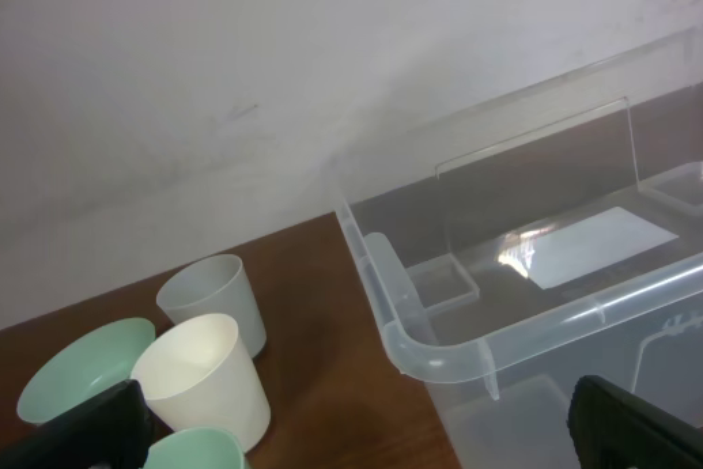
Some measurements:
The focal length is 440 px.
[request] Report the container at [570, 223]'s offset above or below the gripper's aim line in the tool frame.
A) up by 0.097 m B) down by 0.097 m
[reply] B
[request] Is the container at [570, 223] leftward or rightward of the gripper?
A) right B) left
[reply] A
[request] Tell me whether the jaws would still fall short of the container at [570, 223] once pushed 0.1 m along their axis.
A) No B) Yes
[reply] B
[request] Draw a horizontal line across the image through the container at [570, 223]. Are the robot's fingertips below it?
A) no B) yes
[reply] B
